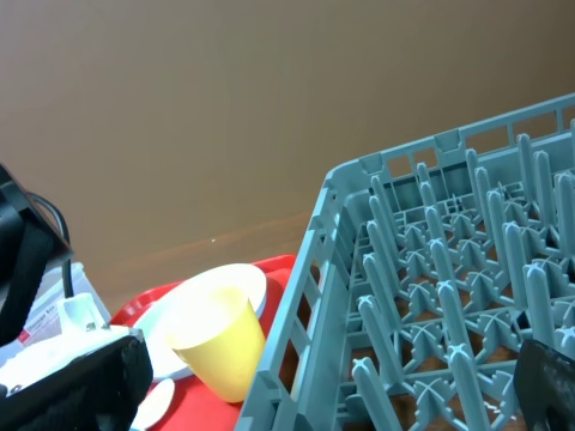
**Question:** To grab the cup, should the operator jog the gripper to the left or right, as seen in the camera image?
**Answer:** left

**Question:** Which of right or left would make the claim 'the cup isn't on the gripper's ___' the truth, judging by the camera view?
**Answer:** right

